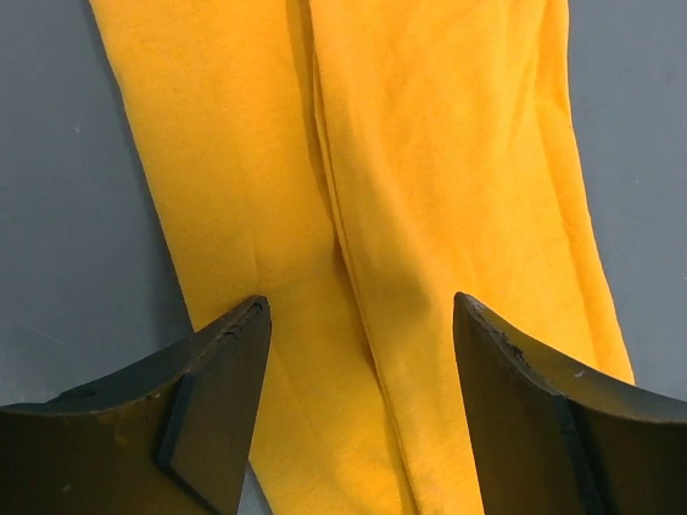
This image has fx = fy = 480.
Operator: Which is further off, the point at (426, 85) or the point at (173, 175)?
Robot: The point at (426, 85).
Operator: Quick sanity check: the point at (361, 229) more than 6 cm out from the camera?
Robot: Yep.
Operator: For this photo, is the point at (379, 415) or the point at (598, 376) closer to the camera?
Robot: The point at (598, 376).
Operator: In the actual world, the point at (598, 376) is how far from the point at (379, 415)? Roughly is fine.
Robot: 9 cm.
